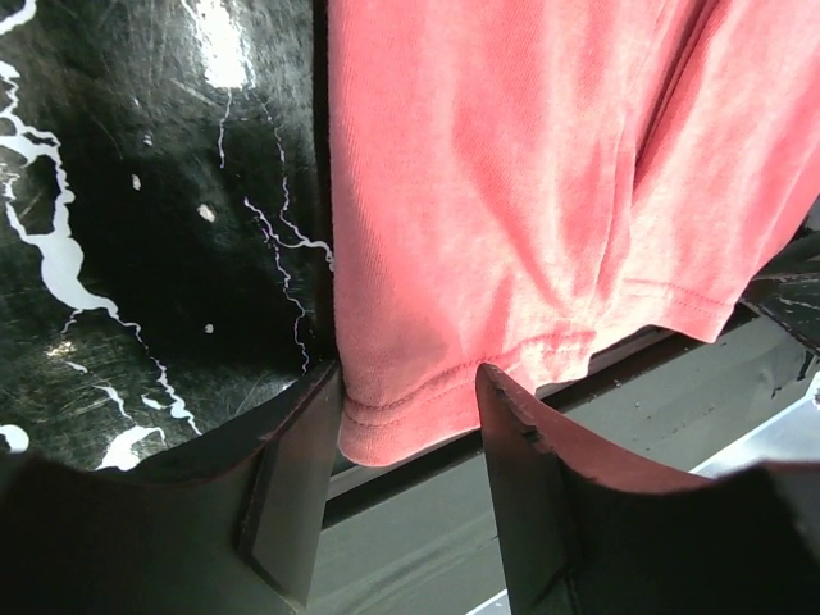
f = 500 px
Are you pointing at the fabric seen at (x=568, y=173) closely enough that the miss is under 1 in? no
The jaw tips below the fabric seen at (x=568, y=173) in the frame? yes
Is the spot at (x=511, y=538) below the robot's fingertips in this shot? yes
